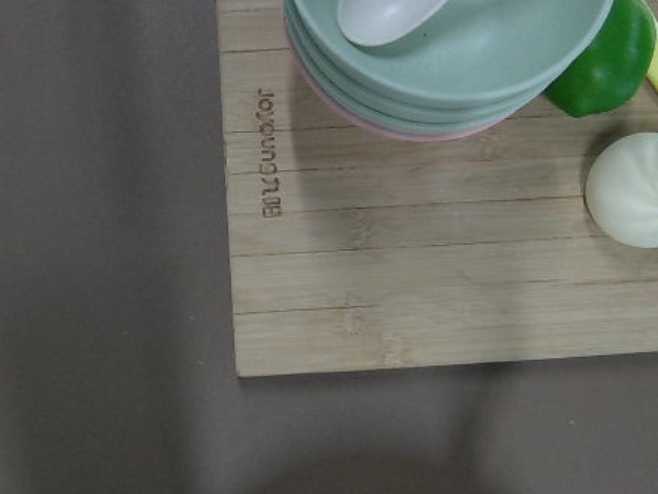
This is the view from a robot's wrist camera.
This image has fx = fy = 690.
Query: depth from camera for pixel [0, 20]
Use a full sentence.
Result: Pixel [0, 20] is at a depth of 0.374 m.
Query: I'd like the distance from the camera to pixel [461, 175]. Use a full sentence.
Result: Pixel [461, 175] lies at roughly 0.381 m from the camera.
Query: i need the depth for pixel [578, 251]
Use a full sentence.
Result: From the viewpoint of this photo, pixel [578, 251] is 0.385 m away.
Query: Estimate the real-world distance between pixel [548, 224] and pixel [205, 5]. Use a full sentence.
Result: Taking depth into account, pixel [548, 224] and pixel [205, 5] are 0.226 m apart.
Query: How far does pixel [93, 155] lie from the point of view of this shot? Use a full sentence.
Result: The depth of pixel [93, 155] is 0.374 m.
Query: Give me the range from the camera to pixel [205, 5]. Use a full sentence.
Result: In this image, the depth of pixel [205, 5] is roughly 0.384 m.
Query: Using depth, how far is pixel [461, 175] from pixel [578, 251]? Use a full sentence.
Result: As the crow flies, pixel [461, 175] to pixel [578, 251] is 0.075 m.
